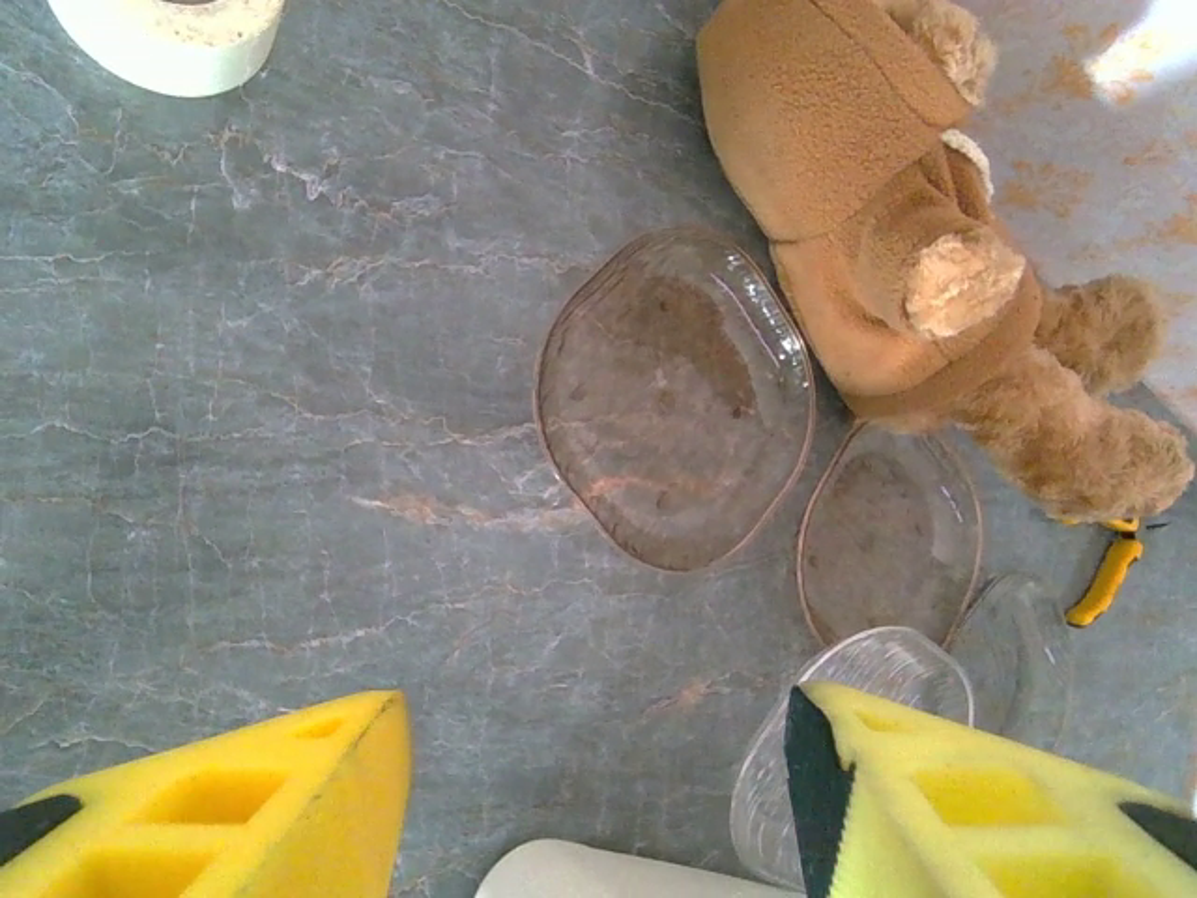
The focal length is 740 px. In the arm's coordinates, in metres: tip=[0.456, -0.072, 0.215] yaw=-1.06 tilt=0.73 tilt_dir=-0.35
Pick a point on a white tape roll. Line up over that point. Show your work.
White tape roll: pixel (189, 47)
Spot straight below the gripper: (291, 553)
Gap right in the picture ≈ -0.032 m
Gap up in the picture ≈ 0.156 m
Picture right, in the arm's axes = (cos(yaw), sin(yaw)) = (cos(-1.06), sin(-1.06)) = (0.489, -0.872)
Picture up, in the arm's axes = (-sin(yaw), cos(yaw)) = (0.872, 0.489)
Move = gap right * picture right + gap up * picture up = -0.032 * (0.489, -0.872) + 0.156 * (0.872, 0.489) = (0.120, 0.104) m
New position = tip + move = (0.456, -0.072) + (0.120, 0.104) = (0.576, 0.032) m
Length of the move = sqrt(0.120^2 + 0.104^2) = 0.159 m
Lined up to begin with (within 0.02 m)? 0.159 >= 0.02, so no
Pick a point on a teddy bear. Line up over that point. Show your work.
Teddy bear: pixel (836, 101)
Spot straight below the gripper: (291, 553)
Gap right in the picture ≈ 0.190 m
Gap up in the picture ≈ 0.171 m
Picture right, in the arm's axes = (cos(yaw), sin(yaw)) = (cos(-1.06), sin(-1.06)) = (0.489, -0.872)
Picture up, in the arm's axes = (-sin(yaw), cos(yaw)) = (0.872, 0.489)
Move = gap right * picture right + gap up * picture up = 0.190 * (0.489, -0.872) + 0.171 * (0.872, 0.489) = (0.242, -0.082) m
New position = tip + move = (0.456, -0.072) + (0.242, -0.082) = (0.698, -0.154) m
Length of the move = sqrt(0.242^2 + (-0.082)^2) = 0.256 m
Lined up to begin with (within 0.02 m)? 0.256 >= 0.02, so no
